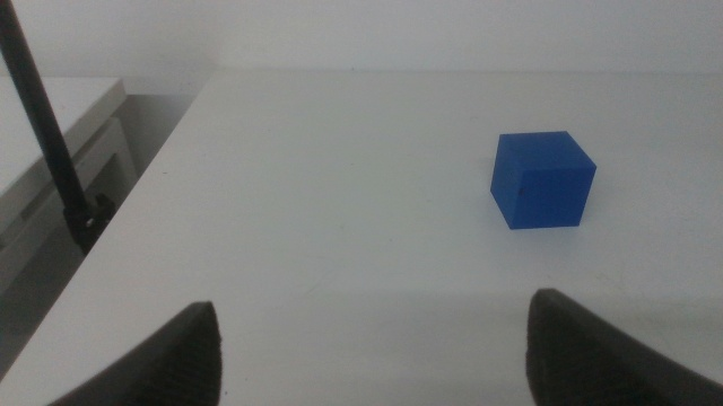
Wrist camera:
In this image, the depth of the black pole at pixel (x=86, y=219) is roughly 48 cm.
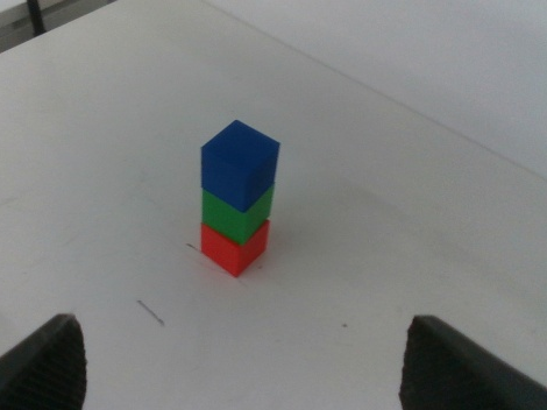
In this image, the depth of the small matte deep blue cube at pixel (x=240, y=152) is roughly 45 cm.
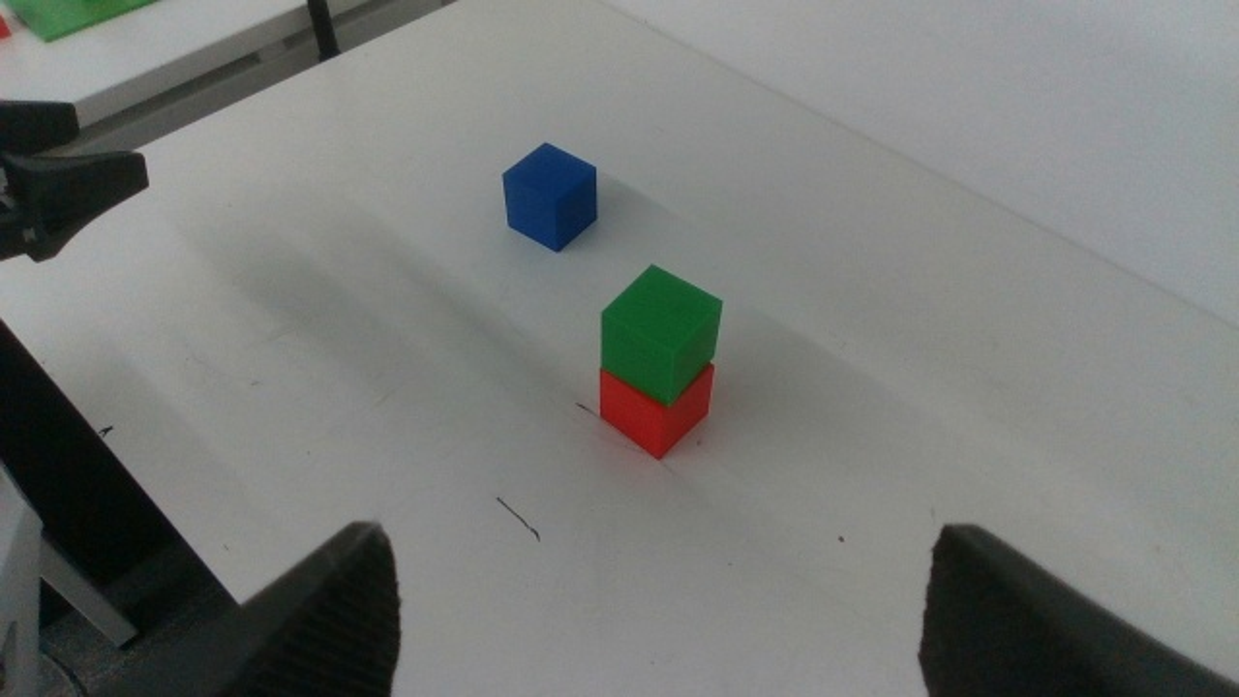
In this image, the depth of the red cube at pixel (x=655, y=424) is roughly 52 cm.
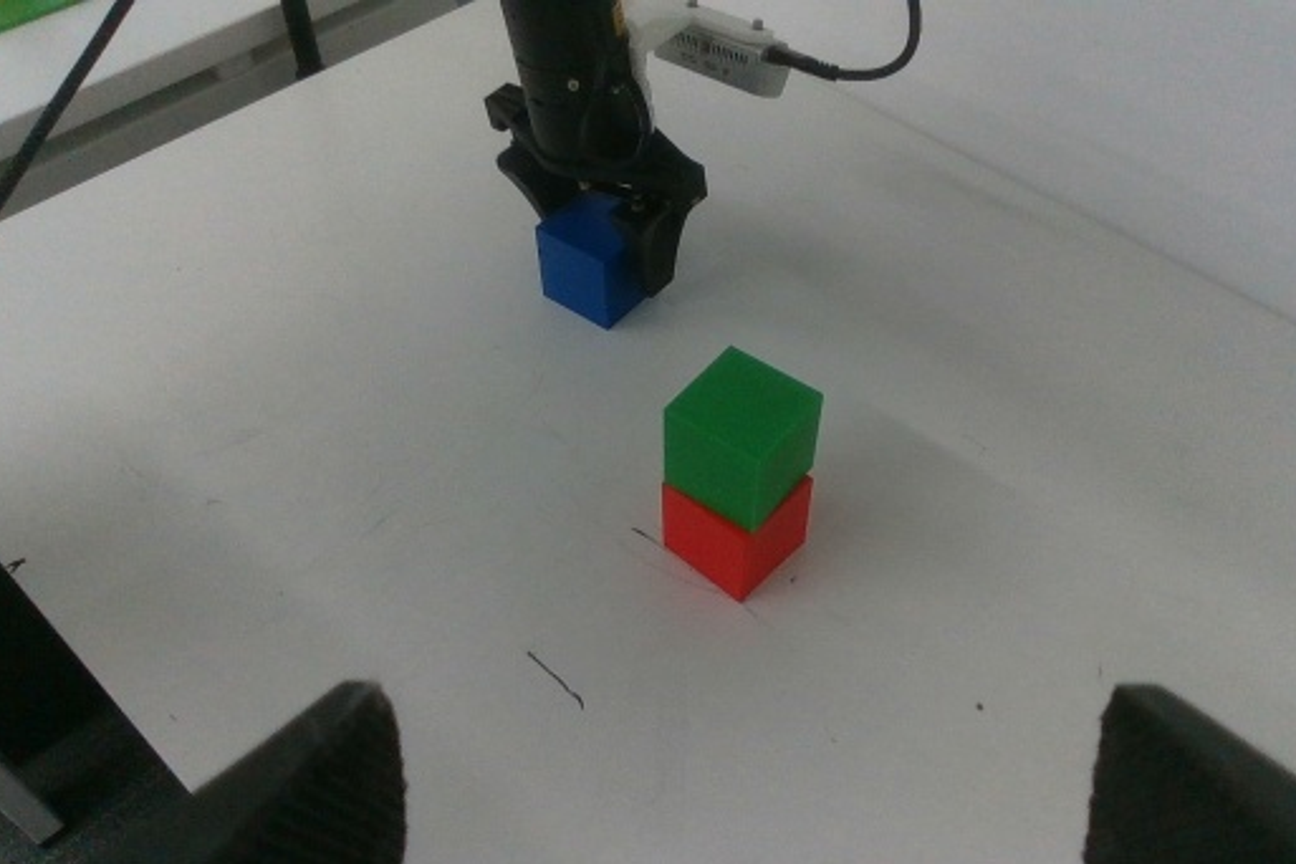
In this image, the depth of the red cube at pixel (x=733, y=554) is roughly 52 cm.
